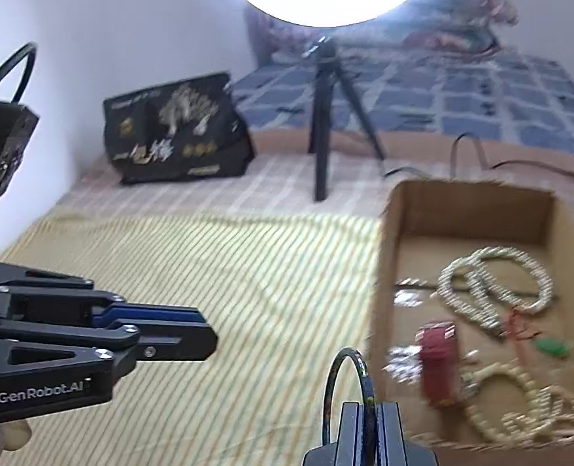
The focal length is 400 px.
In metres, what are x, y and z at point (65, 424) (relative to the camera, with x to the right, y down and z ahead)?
(-0.209, 0.155, 0.294)

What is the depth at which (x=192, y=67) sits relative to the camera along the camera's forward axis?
3.249 ft

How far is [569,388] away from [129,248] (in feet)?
1.599

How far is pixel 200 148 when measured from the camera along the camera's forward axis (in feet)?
1.877

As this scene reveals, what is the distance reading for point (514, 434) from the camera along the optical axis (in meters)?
0.204

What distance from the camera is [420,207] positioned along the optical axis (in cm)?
38.5

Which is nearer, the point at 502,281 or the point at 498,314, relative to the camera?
the point at 498,314

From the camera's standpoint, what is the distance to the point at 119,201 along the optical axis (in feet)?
1.951

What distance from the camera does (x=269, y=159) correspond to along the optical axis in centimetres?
61.2

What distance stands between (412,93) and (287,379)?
2.513 feet

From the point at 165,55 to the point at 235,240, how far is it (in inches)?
26.31

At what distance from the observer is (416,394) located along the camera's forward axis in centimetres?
25.4

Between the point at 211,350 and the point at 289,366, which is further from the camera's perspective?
the point at 289,366

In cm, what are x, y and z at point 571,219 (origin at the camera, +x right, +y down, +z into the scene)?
(25.1, -2.3, 29.7)

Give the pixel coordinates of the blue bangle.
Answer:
[346,378]

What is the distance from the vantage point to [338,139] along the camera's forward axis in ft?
2.066

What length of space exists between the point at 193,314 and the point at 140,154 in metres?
0.470

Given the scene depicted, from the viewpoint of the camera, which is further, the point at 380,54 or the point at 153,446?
the point at 380,54
